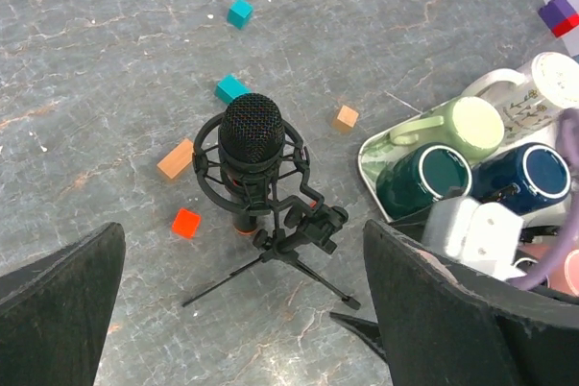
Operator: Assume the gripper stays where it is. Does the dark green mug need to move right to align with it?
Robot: no
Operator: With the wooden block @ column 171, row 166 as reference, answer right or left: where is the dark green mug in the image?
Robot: right
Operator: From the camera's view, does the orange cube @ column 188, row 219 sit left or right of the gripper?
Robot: left
